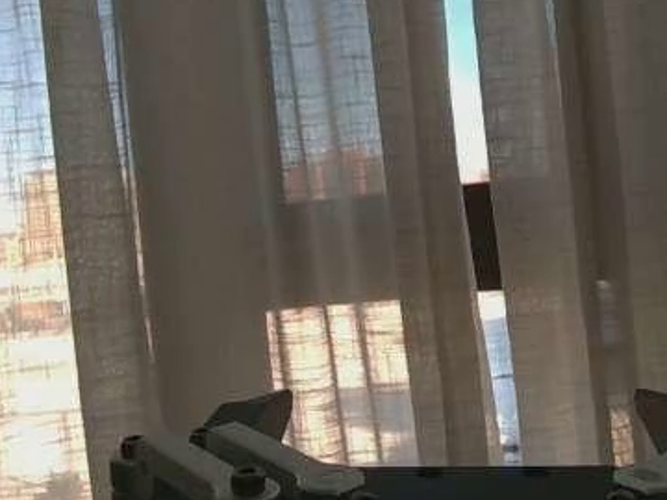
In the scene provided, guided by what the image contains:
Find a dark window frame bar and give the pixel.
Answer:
[480, 236]

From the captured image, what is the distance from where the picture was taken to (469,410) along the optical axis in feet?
2.35

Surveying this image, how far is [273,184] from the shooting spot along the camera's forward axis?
75.9 centimetres

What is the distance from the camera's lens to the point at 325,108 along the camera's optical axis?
29.58 inches

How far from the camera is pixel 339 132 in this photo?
2.456ft

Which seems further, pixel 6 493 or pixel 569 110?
pixel 6 493

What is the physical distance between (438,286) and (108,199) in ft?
1.11

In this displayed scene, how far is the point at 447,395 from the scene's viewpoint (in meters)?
0.72

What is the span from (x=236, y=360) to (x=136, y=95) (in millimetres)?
282

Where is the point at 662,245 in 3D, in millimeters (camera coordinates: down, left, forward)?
(-4, -331, 702)

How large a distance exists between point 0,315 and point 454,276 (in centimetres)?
50.8

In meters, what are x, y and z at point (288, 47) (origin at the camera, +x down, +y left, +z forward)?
(-0.207, 0.045, 0.755)

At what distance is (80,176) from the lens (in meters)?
0.76

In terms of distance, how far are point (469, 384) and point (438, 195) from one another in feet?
0.62

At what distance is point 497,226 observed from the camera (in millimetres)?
716

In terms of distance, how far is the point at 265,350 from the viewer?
0.76 m
